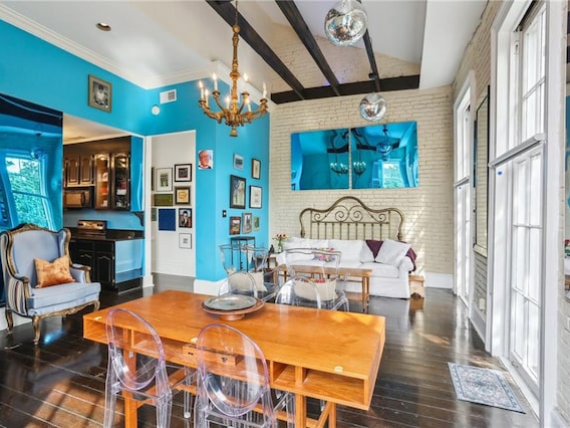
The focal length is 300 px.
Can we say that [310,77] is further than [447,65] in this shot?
Yes

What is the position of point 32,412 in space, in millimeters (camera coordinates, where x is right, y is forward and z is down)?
(-1757, 2035, 1378)

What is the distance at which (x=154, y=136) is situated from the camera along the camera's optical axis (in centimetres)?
549

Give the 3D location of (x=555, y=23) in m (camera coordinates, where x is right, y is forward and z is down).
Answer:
(1.55, 1.82, -1.10)

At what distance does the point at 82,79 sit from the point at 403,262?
5.71m

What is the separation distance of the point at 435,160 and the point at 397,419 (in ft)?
16.7

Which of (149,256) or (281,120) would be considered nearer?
(149,256)

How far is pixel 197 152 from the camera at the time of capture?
525cm

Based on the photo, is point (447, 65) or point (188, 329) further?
point (447, 65)

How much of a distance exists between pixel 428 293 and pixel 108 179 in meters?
6.17

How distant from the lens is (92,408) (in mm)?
2088

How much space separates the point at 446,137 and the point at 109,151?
6364 millimetres

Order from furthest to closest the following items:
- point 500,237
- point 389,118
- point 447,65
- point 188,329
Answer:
point 389,118
point 447,65
point 500,237
point 188,329

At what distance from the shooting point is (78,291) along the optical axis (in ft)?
11.6

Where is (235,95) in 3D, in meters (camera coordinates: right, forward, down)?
(-0.55, 3.28, -1.28)

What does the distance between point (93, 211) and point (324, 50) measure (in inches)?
237

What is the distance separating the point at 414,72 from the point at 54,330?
23.8 feet

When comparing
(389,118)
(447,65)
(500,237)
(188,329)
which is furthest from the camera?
(389,118)

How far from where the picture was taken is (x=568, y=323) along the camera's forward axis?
1.71 meters

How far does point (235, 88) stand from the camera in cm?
331

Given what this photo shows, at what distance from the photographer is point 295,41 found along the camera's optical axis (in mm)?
6973

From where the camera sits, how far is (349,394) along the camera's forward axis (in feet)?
4.34

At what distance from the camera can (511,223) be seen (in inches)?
113
